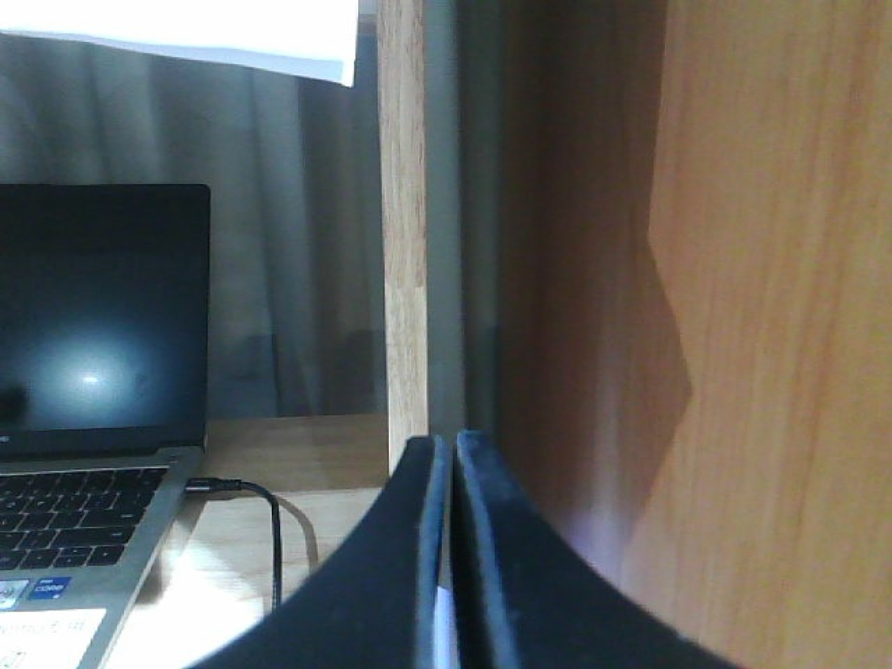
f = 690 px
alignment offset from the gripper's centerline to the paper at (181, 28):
74 millimeters to the left, 76 millimeters up
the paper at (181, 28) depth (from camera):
196 millimeters
